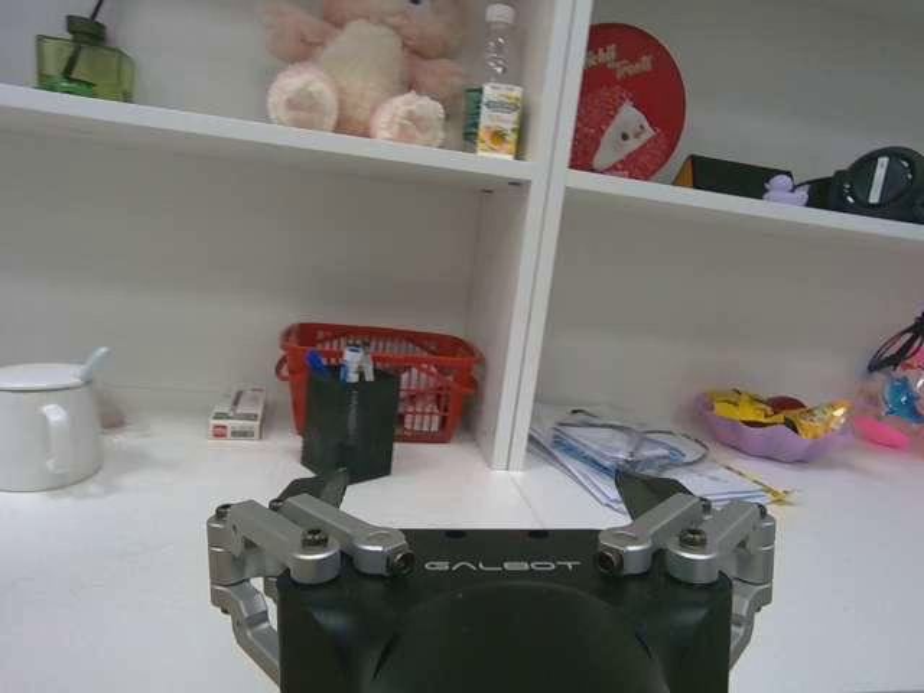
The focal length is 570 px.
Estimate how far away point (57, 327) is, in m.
0.761
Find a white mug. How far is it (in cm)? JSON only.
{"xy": [49, 419], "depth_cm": 46.4}
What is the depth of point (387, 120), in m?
0.593
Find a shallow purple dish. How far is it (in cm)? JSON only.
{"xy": [777, 443], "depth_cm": 78.3}
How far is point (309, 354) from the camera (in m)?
0.596
